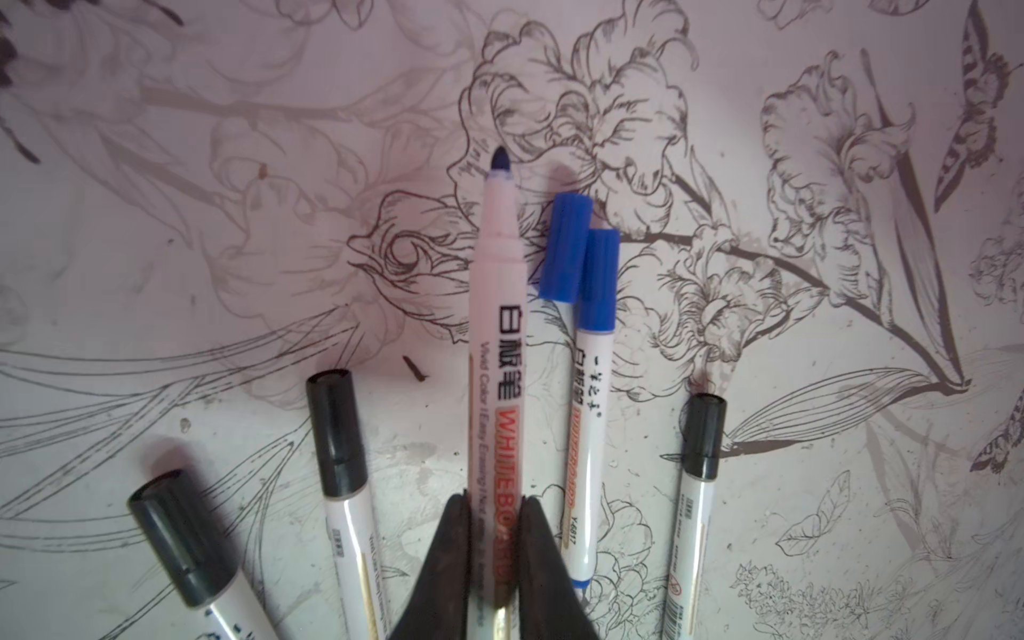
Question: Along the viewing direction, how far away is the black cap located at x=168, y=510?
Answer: 0.097 m.

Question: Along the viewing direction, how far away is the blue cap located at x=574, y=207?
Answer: 0.119 m.

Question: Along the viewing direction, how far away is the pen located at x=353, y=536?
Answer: 0.113 m.

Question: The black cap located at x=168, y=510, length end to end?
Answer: 0.036 m.

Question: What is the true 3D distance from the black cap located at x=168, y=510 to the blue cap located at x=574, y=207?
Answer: 0.143 m.

